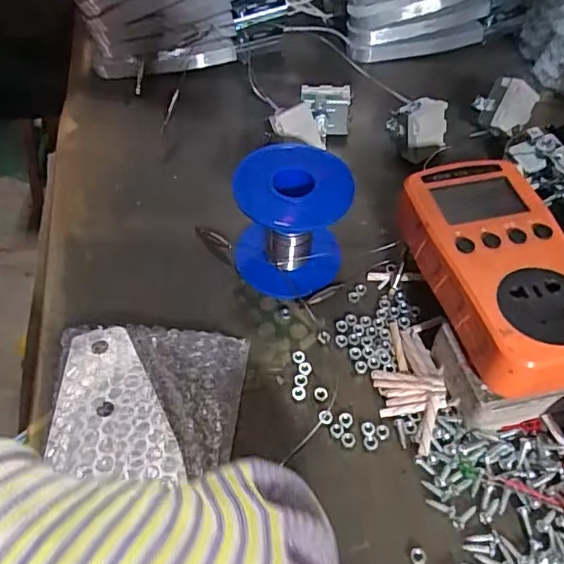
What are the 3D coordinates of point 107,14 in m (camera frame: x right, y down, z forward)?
(-0.133, -0.203, 0.415)

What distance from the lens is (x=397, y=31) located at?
0.465 meters

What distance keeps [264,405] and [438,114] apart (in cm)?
23.5

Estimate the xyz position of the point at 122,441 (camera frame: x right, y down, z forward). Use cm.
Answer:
(-7.3, 7.3, 25.0)

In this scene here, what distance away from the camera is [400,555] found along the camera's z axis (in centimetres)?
24.3

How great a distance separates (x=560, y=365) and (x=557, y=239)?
0.222 feet

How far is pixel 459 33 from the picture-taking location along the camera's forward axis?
471mm

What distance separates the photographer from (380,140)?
413mm

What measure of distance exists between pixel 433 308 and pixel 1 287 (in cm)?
118.3

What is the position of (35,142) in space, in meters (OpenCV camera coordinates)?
(-0.648, -0.367, 1.435)

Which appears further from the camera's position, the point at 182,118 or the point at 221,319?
the point at 182,118

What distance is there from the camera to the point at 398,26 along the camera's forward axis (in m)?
0.460

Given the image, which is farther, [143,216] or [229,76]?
[229,76]

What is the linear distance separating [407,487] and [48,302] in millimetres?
226

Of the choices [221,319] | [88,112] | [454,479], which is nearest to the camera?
[454,479]

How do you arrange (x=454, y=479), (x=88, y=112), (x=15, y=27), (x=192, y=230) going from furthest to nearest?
(x=15, y=27), (x=88, y=112), (x=192, y=230), (x=454, y=479)

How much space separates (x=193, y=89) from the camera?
0.460 metres

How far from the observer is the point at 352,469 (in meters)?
0.266

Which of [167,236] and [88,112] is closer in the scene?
[167,236]

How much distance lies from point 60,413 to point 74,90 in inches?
11.46

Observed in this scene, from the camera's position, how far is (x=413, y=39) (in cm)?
47.0

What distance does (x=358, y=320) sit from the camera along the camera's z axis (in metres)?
0.315

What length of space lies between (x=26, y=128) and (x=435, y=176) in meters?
1.387
